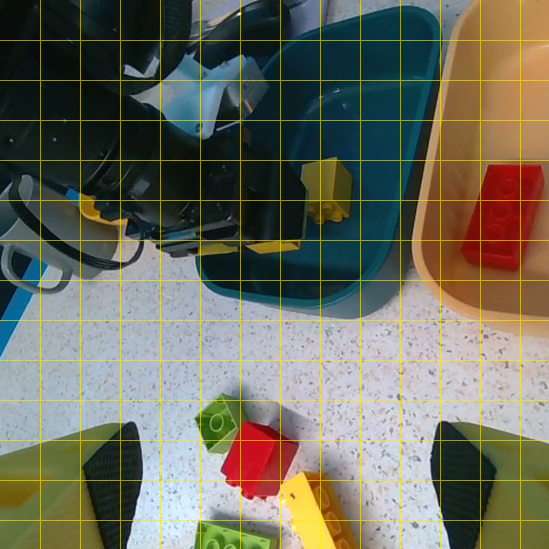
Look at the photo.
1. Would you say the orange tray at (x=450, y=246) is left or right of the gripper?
right
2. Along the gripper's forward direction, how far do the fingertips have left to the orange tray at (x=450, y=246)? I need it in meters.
0.200
